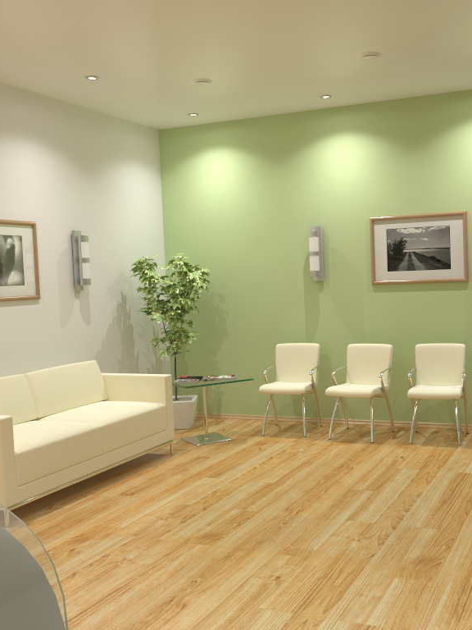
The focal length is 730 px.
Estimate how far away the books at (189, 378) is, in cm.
719.0
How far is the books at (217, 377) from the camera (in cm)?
725.3
